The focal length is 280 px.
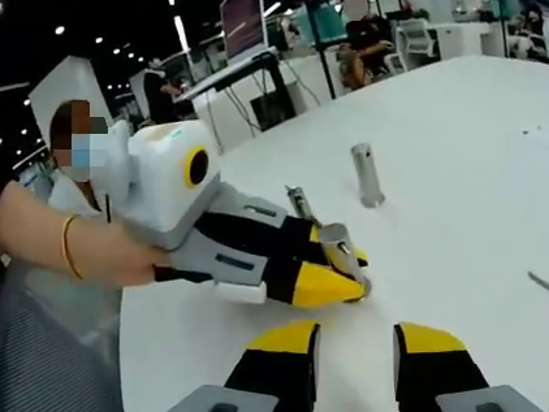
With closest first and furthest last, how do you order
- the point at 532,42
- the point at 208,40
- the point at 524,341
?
the point at 524,341 → the point at 532,42 → the point at 208,40

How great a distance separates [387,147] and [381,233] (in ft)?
0.59

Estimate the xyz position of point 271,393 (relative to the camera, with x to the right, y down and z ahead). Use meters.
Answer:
(-0.004, 0.054, 0.067)

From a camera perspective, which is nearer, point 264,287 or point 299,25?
point 264,287

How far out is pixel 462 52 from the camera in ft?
7.52

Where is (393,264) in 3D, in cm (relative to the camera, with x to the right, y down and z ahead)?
(9.4, 4.8, 20.4)

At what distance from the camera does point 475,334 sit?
126 mm

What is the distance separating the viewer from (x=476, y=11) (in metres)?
2.57

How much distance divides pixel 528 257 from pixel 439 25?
3759 millimetres

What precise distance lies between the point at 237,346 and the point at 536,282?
0.778 ft

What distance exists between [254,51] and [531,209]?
2.365 feet

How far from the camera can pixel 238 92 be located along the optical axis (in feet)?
6.44

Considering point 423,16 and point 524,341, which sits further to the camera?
point 423,16

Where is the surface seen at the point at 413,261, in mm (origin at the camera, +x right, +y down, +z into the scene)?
(109, 46, 197)

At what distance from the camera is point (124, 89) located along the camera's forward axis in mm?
4396

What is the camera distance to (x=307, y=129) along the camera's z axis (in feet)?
1.79

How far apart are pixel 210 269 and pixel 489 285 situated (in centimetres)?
19.3

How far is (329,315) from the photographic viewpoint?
0.19 m

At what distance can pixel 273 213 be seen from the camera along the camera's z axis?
0.21 meters

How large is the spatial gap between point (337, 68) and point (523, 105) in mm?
2019

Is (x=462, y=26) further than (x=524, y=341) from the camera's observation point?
Yes

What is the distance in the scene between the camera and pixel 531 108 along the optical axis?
0.976 feet

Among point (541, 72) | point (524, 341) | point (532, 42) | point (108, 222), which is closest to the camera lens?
point (524, 341)
